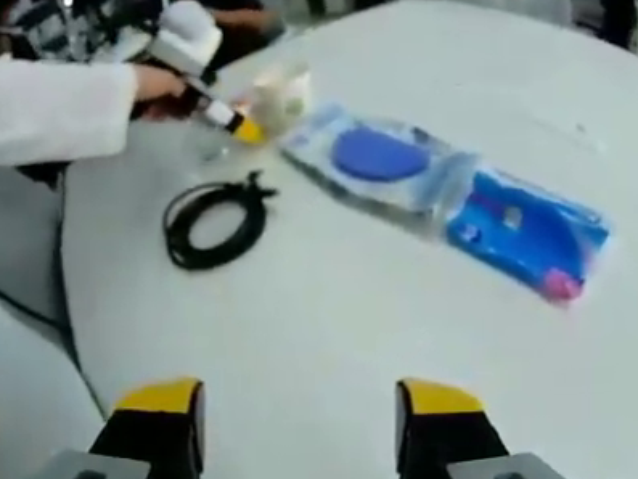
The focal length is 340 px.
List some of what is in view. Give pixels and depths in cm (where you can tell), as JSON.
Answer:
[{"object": "blue packet", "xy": [527, 229], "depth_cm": 25.2}, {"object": "black cable coil", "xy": [217, 221]}]

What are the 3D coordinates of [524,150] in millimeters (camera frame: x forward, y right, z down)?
(331, 239, -100)

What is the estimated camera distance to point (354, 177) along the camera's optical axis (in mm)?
340

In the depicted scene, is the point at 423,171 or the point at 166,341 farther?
the point at 423,171

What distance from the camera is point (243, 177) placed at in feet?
1.29

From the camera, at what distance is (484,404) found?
0.19 m

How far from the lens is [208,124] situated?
1.246 feet

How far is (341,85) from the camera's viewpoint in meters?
0.51

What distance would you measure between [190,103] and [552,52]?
70.0 cm

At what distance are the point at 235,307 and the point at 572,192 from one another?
348mm

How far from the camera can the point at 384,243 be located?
0.29 meters

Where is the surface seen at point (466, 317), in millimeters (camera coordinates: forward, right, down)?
(229, 109, 57)

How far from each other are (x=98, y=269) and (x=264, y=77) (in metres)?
0.32

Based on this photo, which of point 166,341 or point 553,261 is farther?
point 166,341

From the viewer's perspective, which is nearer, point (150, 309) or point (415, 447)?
point (415, 447)

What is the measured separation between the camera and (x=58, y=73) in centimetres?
22.7

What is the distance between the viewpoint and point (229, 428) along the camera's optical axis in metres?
0.21

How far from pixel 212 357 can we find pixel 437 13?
96.9 cm
